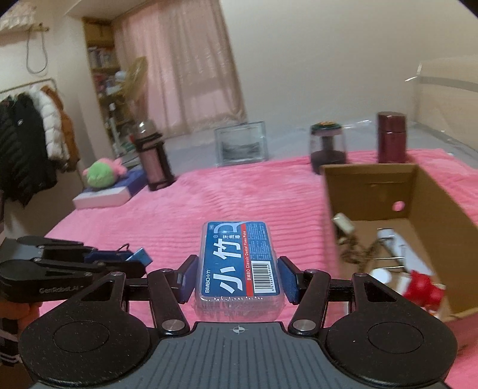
Trimming the image upward from its lower edge, which of the plush toy @ x=102, y=176 or the blue label @ x=239, y=263 is the first to be trimmed off?
Answer: The blue label
Between saying the cardboard box @ x=373, y=185 is on the photo's right and saying it is on the photo's left, which is the mistake, the first or the second?
Answer: The second
To bring the plush toy @ x=102, y=176 horizontally closer to the blue label @ x=239, y=263, is moving it leftward in the image the wrong way?
Answer: Yes
To make the plush toy @ x=102, y=176 as far from the camera as the blue label @ x=239, y=263, which way would the plush toy @ x=102, y=176 need to move, away from the camera or toward the camera?
Answer: Toward the camera
When passing the blue label @ x=239, y=263 over to the plush toy @ x=102, y=176, does the object travel leftward in the photo?
Answer: Yes
Sorting objects by depth in ascending order, with depth measured from the camera, which comes last, the plush toy @ x=102, y=176 or the blue label @ x=239, y=263?
Answer: The plush toy
